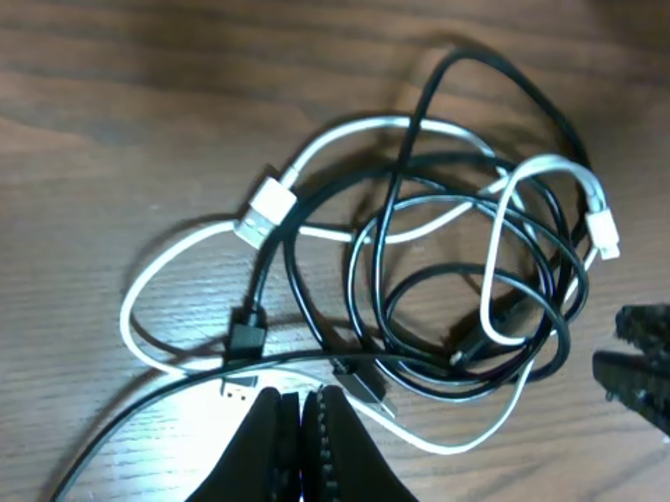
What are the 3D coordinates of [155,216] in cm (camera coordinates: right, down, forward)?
(-7.0, -1.3, 17.2)

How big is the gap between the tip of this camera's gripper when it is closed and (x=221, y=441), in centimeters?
12.5

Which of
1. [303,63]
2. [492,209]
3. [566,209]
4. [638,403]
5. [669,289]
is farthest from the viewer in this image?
[669,289]

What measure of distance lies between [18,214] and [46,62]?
56 mm

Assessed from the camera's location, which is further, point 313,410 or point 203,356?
point 203,356

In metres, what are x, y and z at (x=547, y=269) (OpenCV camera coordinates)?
(0.097, 0.009, 0.214)

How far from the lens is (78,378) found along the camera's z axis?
17.7 centimetres

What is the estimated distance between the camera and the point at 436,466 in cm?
23.5

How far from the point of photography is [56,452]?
180 millimetres

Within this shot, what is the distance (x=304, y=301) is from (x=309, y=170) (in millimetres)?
55

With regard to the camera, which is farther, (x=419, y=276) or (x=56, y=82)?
(x=419, y=276)

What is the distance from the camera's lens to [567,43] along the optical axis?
0.20 meters

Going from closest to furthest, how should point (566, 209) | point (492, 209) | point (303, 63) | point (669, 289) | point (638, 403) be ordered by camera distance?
point (638, 403), point (303, 63), point (492, 209), point (566, 209), point (669, 289)

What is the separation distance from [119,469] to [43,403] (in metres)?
0.04

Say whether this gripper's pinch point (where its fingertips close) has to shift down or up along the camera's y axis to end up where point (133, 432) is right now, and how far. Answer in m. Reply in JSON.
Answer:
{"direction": "down", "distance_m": 0.045}

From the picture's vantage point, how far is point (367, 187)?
0.635ft

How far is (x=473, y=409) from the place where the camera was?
9.21 inches

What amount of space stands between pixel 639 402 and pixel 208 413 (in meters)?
0.16

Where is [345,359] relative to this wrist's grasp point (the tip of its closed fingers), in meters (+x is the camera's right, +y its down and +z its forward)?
(0.012, 0.013, 0.104)

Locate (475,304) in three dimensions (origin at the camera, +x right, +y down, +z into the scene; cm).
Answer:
(6.6, 2.6, 22.1)

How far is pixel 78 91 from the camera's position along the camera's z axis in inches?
6.12

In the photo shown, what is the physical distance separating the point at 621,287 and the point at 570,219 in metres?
0.05

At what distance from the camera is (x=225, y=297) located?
187mm

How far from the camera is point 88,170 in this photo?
16.2 centimetres

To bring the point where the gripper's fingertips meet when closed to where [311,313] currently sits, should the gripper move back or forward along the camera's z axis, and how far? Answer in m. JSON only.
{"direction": "forward", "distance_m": 0.103}

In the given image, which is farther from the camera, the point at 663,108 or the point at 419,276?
the point at 663,108
